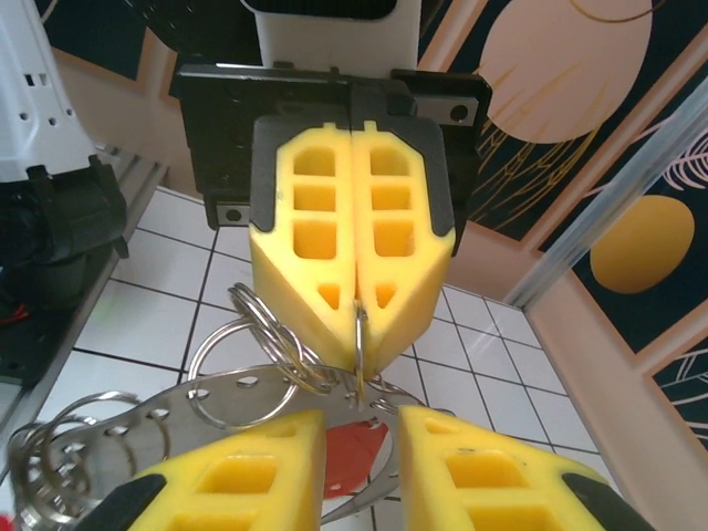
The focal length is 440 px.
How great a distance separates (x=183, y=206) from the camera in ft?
2.06

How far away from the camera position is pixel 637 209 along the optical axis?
2.482 ft

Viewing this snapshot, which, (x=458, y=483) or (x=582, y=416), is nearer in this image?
(x=458, y=483)

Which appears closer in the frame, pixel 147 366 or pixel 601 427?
pixel 147 366

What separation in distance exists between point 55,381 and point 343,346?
0.39 meters

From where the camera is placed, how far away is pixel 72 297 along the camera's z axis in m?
0.41

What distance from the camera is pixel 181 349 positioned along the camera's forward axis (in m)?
0.45

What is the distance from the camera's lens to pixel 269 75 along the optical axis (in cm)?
12.9

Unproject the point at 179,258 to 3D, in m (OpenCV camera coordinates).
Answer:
(-0.218, -0.015, 0.547)

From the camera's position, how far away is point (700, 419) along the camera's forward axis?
1.900 ft

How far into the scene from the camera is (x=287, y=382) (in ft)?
0.36

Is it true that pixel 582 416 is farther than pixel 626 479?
Yes

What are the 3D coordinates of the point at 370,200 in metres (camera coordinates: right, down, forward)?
(0.004, -0.017, 0.109)

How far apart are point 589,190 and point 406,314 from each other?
0.81 metres

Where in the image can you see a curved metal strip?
[221,398]

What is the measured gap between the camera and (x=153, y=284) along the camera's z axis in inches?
19.52

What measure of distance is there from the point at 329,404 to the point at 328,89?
0.09 m

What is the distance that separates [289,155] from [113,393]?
0.35 meters
